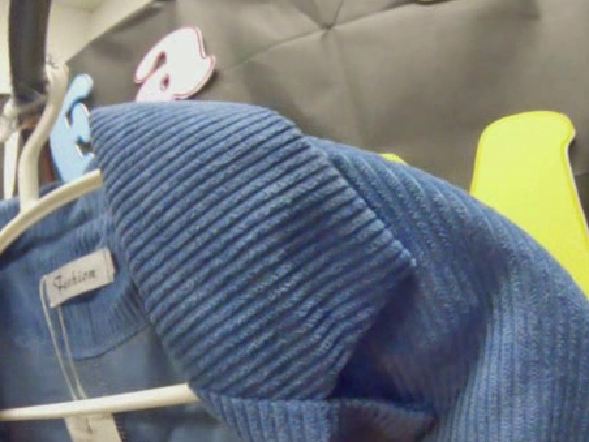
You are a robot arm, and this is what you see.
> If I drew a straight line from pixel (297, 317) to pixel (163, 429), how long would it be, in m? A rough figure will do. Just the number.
0.10
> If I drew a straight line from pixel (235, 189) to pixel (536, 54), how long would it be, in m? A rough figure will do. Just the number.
0.60
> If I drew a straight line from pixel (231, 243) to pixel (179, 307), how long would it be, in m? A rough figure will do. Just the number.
0.02
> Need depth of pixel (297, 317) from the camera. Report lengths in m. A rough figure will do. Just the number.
0.10
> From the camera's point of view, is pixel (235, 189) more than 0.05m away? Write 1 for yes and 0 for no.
1
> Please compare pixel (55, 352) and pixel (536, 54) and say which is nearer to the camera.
pixel (55, 352)
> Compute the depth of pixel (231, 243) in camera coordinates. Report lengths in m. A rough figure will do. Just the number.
0.10
